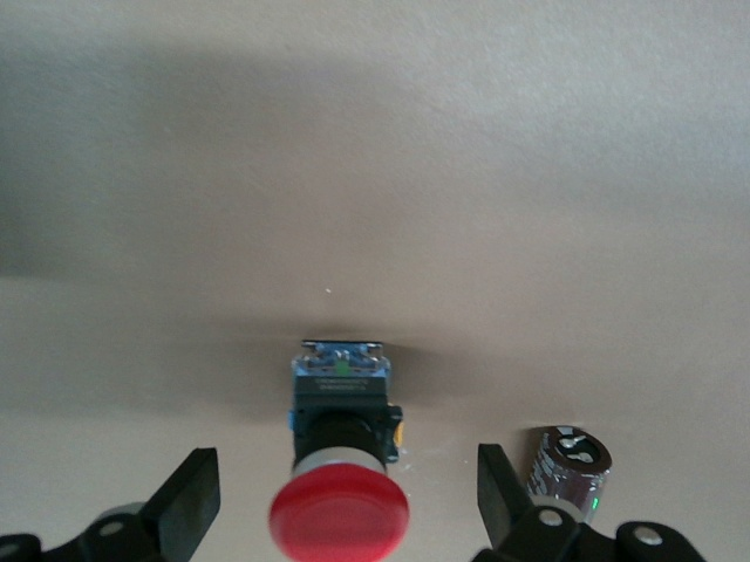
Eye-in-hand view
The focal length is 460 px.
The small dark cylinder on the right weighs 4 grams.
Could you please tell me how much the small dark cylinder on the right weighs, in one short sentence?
The small dark cylinder weighs 4 grams.
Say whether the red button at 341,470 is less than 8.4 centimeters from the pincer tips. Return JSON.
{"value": true}
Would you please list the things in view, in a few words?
Push button, small dark cylinder, gripper fingers, pale surface
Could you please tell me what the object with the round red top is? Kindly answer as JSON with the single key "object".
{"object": "push button switch"}
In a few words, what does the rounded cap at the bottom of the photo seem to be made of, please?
Red plastic
